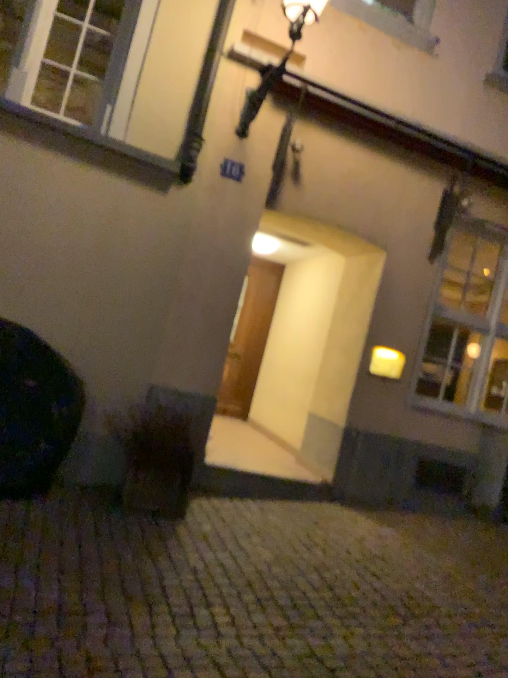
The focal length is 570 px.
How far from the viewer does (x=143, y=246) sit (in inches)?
194

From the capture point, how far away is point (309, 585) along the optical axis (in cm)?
351

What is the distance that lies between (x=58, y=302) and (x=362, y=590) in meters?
3.18

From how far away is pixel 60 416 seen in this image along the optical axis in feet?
14.3

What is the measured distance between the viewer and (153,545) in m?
3.72

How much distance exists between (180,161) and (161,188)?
28 cm

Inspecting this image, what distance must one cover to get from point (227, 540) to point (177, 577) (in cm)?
70

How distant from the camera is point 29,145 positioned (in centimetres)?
458

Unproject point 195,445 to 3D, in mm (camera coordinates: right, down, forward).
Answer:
(-461, 911, 4578)

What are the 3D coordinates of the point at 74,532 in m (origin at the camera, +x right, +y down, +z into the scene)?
(-1.18, 1.32, 3.73)

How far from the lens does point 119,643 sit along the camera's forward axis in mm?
2539

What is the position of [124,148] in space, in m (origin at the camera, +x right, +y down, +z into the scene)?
(-1.09, -1.56, 4.84)

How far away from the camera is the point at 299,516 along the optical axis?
470 centimetres

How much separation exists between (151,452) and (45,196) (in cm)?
226

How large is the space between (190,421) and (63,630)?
6.84ft

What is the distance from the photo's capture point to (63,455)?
14.6ft

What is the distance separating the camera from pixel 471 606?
369 cm
